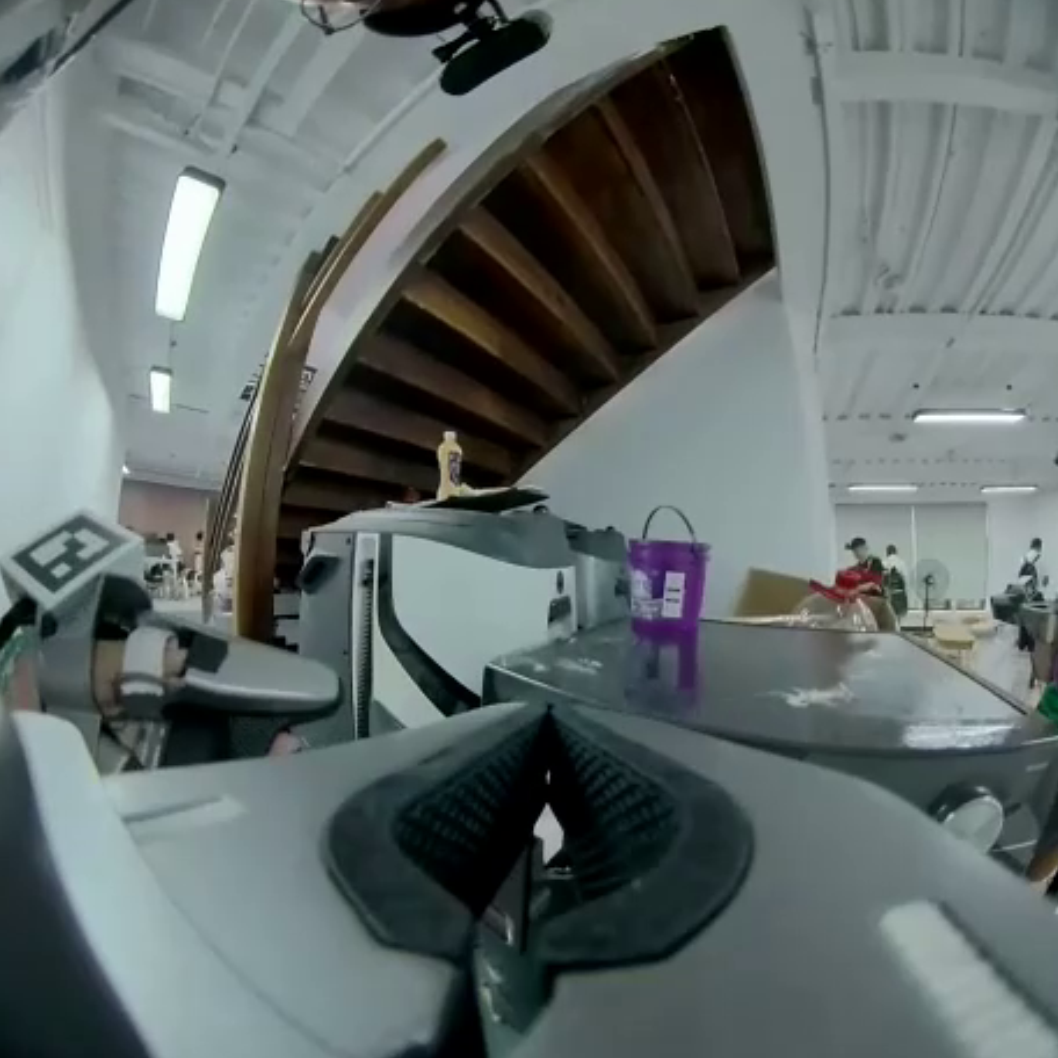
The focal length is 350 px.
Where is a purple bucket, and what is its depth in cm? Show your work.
Pixel: (669, 574)
Edge pixels: (629, 574), (704, 574)
Apparent span = 704 - 629 = 75 px
True span ~ 14.2 cm
Depth = focal length * true span / apparent span = 350 * 14.2 / 75 = 66.3 cm
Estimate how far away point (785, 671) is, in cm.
37.5
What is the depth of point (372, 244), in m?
1.085
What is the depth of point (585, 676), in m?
0.377
